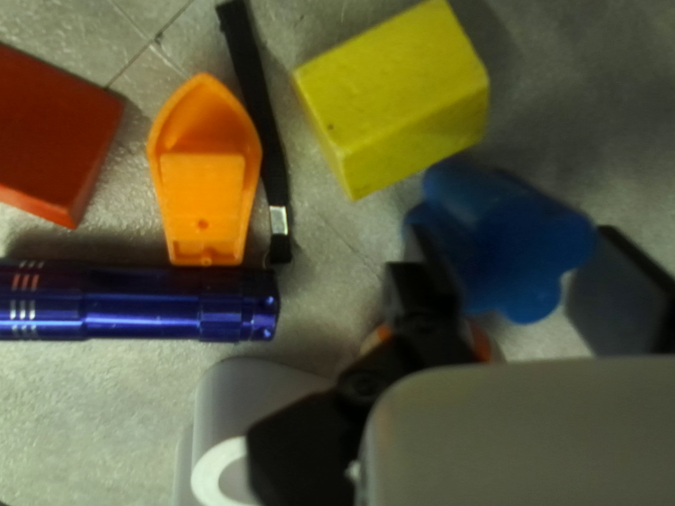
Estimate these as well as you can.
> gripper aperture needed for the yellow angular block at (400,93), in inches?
It's about 1.6 inches across.
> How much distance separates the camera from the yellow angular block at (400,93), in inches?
I'd estimate 4.8 inches.
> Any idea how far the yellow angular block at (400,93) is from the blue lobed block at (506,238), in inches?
About 1.9 inches, straight-line.
